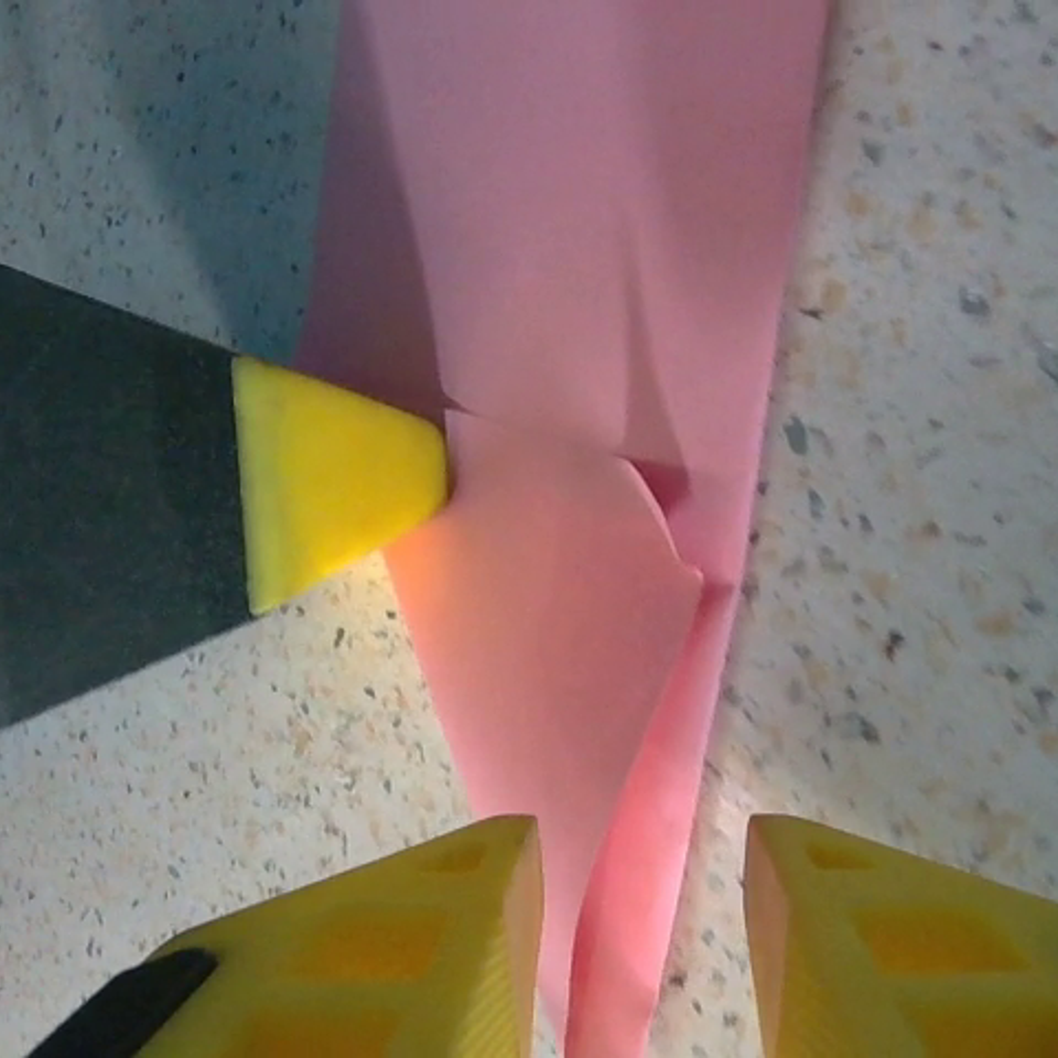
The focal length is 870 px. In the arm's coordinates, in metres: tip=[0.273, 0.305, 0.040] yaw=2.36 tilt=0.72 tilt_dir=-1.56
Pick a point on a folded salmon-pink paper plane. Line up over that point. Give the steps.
Folded salmon-pink paper plane: at (585, 287)
Where the gripper would land: (755, 793)
Offset right in the image: about -0.026 m
Offset up in the image: about 0.074 m
Image right, in the arm's axes = (cos(yaw), sin(yaw)) = (cos(2.36), sin(2.36)) = (-0.710, 0.704)
Image up, in the arm's axes = (-sin(yaw), cos(yaw)) = (-0.704, -0.710)
Move = offset right * image right + offset up * image up = -0.026 * (-0.710, 0.704) + 0.074 * (-0.704, -0.710) = (-0.034, -0.071) m
New position = tip + move = (0.273, 0.305) + (-0.034, -0.071) = (0.239, 0.234) m
Distance to move = sqrt((-0.034)^2 + (-0.071)^2) = 0.079 m
Lined up before the move (within 0.02 m)? 0.079 >= 0.02, so no
